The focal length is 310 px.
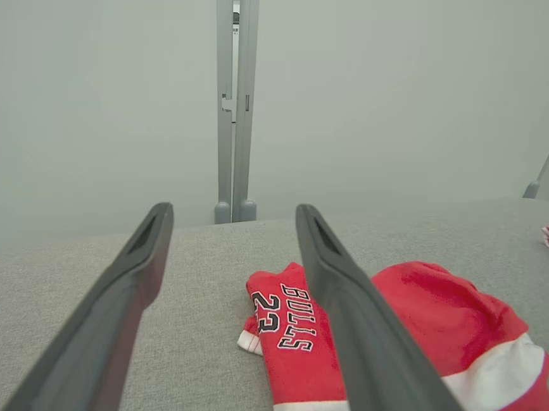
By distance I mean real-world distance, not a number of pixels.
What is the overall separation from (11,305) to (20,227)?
0.478 meters

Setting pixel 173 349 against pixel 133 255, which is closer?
pixel 133 255

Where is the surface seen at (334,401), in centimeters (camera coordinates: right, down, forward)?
(4.0, 13.2, 21.7)

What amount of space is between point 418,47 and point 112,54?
0.676 meters

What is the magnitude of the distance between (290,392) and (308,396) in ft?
0.041

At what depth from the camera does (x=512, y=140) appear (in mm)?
984

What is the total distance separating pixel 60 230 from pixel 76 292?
472 mm

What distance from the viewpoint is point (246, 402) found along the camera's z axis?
236 millimetres

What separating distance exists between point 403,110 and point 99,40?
71.1cm

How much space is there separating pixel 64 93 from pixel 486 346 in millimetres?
716

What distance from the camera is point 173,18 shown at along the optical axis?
55.7 cm

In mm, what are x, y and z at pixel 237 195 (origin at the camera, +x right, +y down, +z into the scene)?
(-94, -27, 786)

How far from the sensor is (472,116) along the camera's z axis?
0.897 metres

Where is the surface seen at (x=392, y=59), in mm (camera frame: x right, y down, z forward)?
(268, -336, 743)

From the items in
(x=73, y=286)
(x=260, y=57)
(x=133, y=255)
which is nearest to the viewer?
(x=133, y=255)

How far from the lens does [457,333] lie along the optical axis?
0.773 feet

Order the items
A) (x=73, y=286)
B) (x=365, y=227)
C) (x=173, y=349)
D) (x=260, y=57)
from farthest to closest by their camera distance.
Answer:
(x=260, y=57)
(x=365, y=227)
(x=73, y=286)
(x=173, y=349)

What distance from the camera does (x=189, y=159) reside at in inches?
27.54

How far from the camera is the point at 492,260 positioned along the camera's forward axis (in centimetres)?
43.3

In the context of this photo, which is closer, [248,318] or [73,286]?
[248,318]

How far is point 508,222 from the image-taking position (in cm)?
54.9

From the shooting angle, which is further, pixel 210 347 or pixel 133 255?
pixel 210 347

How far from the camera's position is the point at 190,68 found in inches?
24.00
